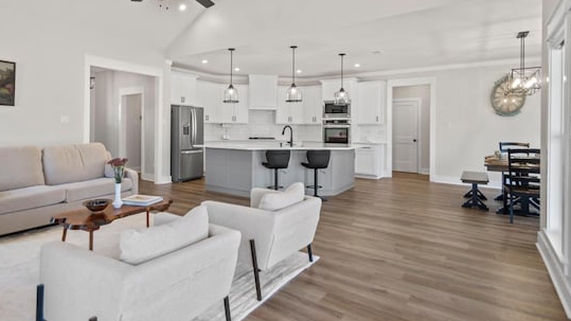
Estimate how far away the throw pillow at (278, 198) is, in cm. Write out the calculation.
Endpoints: (258, 205), (305, 190)
Real size: about 38.6 cm
Apparent size = sqrt((305 - 258)^2 + (205 - 190)^2) = 49 px
Focal length: about 330 px
Depth = focal length * real size / apparent size = 330 * 38.6 / 49 = 260.0 cm
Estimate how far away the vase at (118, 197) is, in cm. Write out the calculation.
Endpoints: (119, 182), (116, 208)
Real size: about 25.9 cm
Apparent size = sqrt((119 - 116)^2 + (208 - 182)^2) = 26 px
Depth = focal length * real size / apparent size = 330 * 25.9 / 26 = 328.7 cm
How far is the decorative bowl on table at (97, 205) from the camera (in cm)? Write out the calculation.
Endpoints: (84, 206), (111, 203)
Real size: about 25.1 cm
Apparent size = sqrt((111 - 84)^2 + (206 - 203)^2) = 27 px
Depth = focal length * real size / apparent size = 330 * 25.1 / 27 = 306.8 cm
